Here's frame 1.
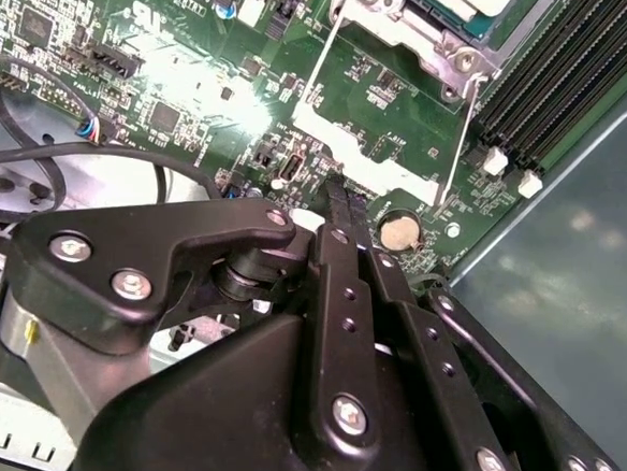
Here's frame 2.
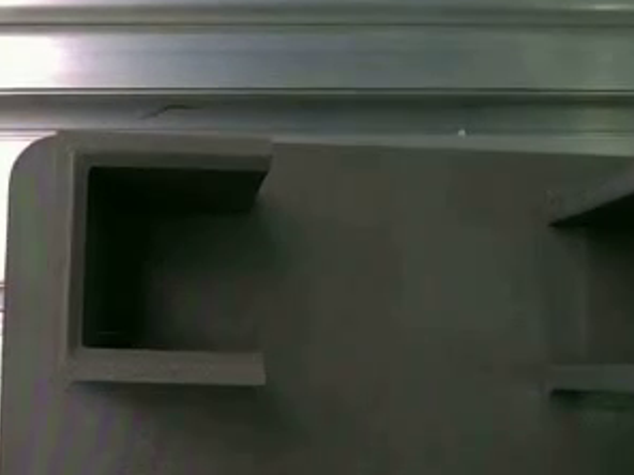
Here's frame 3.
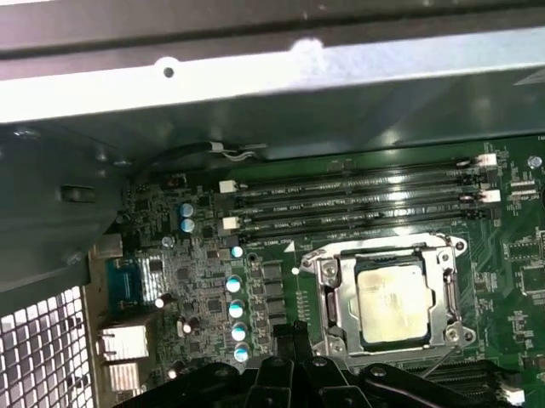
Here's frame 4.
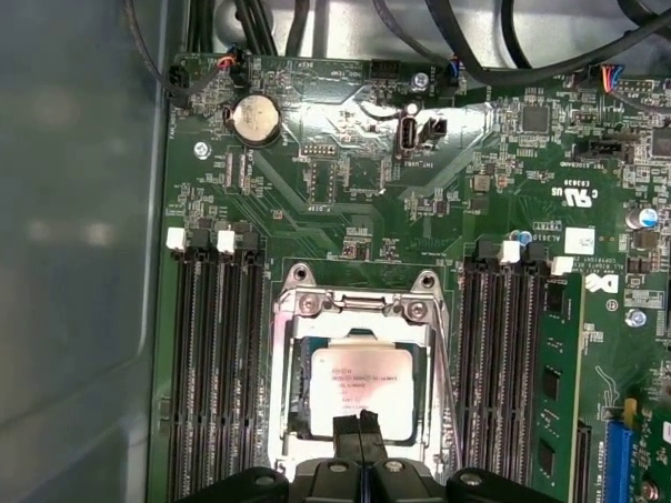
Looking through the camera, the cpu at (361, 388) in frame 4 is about 18 cm away.
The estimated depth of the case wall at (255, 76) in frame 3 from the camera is 6 cm.
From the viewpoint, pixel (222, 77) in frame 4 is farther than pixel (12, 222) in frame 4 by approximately 9 cm.
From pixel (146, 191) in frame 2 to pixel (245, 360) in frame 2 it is 4 cm.
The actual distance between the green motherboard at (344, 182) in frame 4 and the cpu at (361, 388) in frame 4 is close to 9 cm.
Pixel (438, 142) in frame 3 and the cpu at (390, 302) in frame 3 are 10 cm apart.
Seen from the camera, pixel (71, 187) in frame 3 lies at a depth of 12 cm.
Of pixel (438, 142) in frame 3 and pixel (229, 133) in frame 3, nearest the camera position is pixel (229, 133) in frame 3.
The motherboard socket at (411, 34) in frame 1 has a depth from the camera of 16 cm.
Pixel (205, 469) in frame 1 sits 5 cm from the camera.
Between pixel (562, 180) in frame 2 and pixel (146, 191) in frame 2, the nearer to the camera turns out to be pixel (146, 191) in frame 2.
